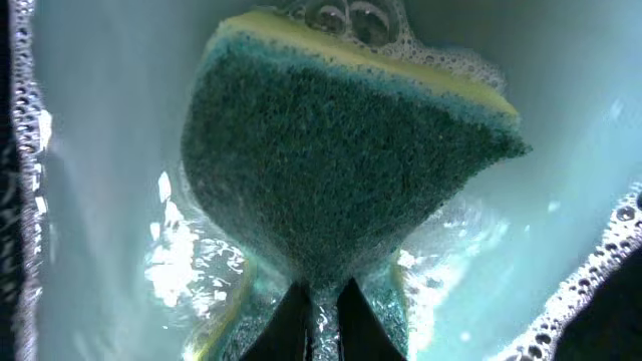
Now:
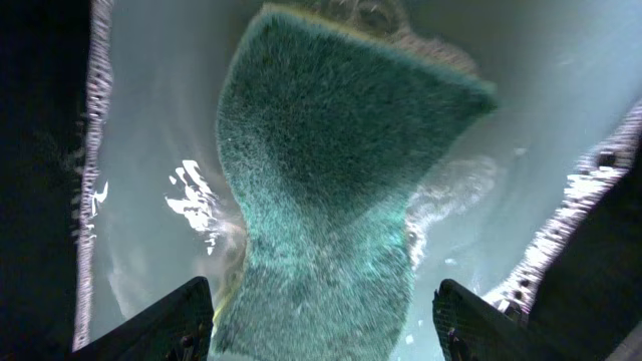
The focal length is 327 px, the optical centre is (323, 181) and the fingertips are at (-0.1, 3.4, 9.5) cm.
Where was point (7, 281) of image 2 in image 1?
out of view
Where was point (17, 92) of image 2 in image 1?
out of view
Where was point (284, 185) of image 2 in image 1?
[264, 236]
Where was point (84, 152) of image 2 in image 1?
[17, 194]
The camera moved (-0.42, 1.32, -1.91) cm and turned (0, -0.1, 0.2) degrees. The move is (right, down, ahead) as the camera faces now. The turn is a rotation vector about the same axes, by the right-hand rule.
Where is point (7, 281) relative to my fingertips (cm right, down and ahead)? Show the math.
Same point in image 1: out of view, so can't triangulate
Estimated depth ~ 10.4 cm
Right of the camera ~ -10.2 cm
Down from the camera ~ 3.2 cm
Offset = (right, down, depth) - fingertips = (-10.2, 3.2, 10.4) - (-0.1, 3.4, 9.5) = (-10.1, -0.2, 0.9) cm
Between the fingers? no
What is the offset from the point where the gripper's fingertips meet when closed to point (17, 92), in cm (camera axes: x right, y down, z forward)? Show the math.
Same point in image 1: out of view, so can't triangulate
Estimated depth ~ 8.7 cm
Right of the camera = (x - centre x) * depth / focal length = (17 - 323) * 8.7 / 327 = -8.1 cm
Down from the camera = (y - centre y) * depth / focal length = (92 - 181) * 8.7 / 327 = -2.4 cm
Offset = (right, down, depth) - fingertips = (-8.1, -2.4, 8.7) - (-0.1, 3.4, 9.5) = (-8.0, -5.8, -0.8) cm
Between the fingers? no
